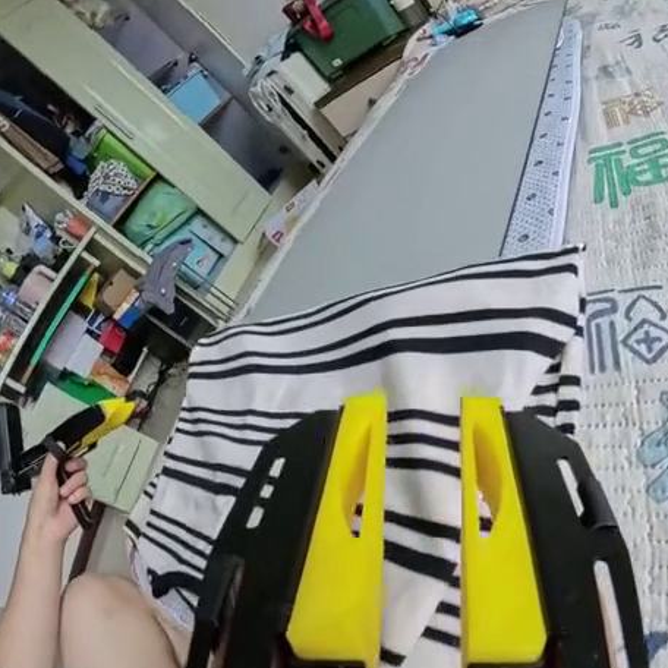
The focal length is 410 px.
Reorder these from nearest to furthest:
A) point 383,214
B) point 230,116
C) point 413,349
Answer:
1. point 413,349
2. point 383,214
3. point 230,116

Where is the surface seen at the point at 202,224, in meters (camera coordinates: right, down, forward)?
(-1.058, -0.884, 3.268)

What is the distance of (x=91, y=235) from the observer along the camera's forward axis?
2635mm

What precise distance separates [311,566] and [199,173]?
352.6 cm

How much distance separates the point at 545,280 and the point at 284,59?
8.924ft

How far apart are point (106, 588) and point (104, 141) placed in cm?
310.2

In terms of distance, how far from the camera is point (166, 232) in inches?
119.91

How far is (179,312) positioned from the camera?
2940 mm

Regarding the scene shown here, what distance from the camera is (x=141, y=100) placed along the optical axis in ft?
9.283

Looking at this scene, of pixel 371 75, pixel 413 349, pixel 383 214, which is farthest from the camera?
pixel 371 75

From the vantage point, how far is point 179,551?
1.808 ft

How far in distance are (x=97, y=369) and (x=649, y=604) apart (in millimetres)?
3376

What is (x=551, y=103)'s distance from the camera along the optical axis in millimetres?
641

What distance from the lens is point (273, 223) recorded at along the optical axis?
2979mm

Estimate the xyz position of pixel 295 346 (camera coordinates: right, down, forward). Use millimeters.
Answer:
(-60, 18, 647)

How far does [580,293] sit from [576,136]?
33.9 cm

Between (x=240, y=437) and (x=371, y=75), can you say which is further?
(x=371, y=75)

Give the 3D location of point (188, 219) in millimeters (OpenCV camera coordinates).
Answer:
(-1153, -915, 3179)

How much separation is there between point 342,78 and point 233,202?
134.8 cm

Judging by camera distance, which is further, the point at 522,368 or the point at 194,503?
the point at 194,503

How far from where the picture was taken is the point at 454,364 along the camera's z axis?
38.8 centimetres

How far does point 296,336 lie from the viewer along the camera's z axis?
0.661m

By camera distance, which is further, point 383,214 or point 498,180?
point 383,214
